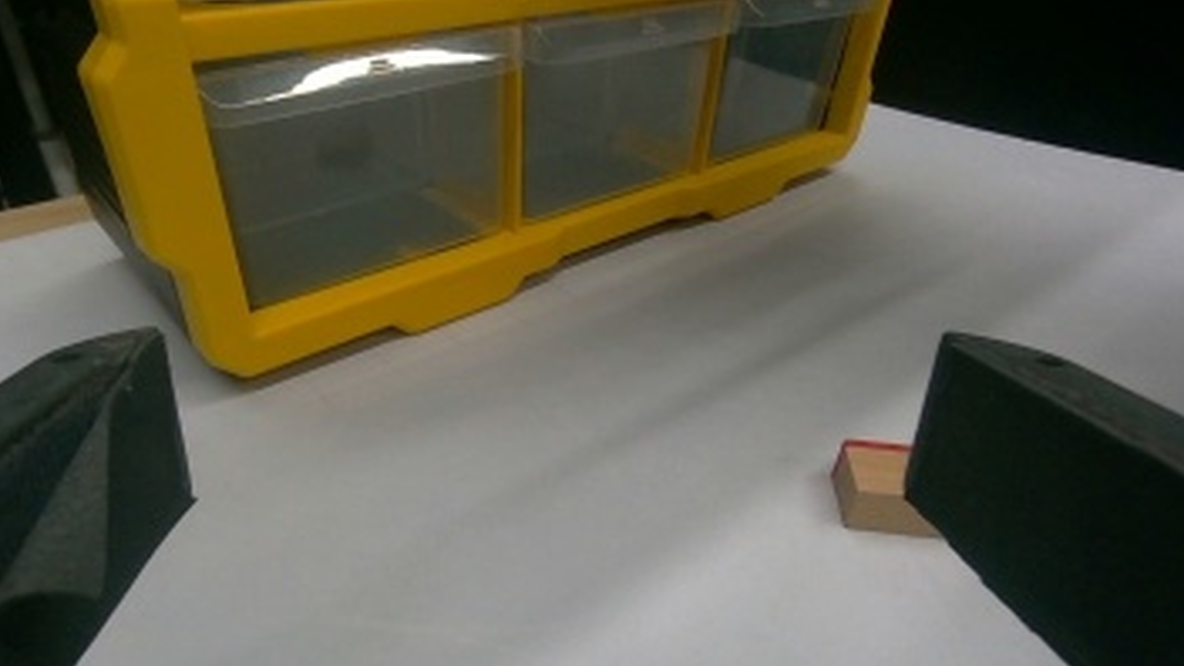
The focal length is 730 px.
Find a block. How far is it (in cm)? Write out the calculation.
Pixel: (876, 489)
Edges: (884, 442), (884, 533)
Span in the image = 533 - 442 = 91 px
Real span ≈ 2.8 cm
Depth = focal length · real span / span in the image = 730 · 2.8 / 91 = 22.5 cm
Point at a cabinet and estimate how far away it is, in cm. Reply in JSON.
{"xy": [472, 183], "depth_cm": 29.1}
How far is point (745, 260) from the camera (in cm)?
35.6
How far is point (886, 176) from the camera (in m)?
0.45
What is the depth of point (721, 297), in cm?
32.5
